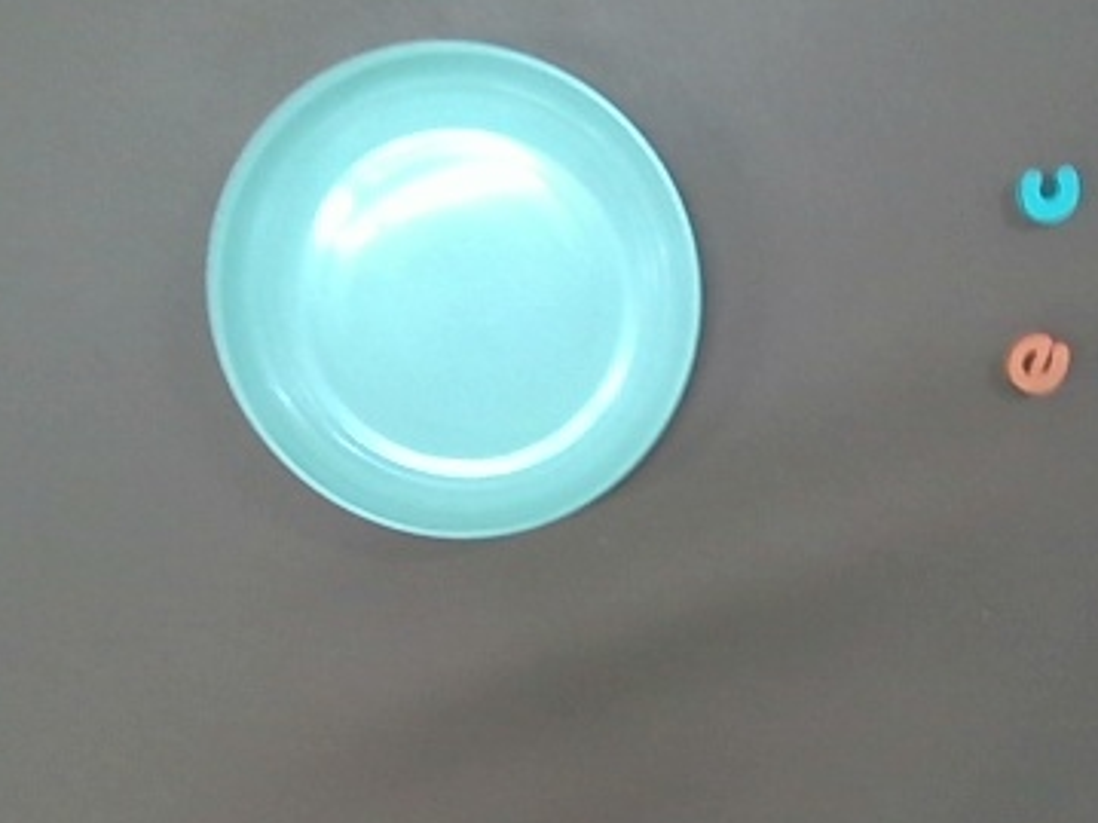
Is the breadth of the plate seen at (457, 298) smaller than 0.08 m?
no

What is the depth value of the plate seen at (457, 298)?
498 mm

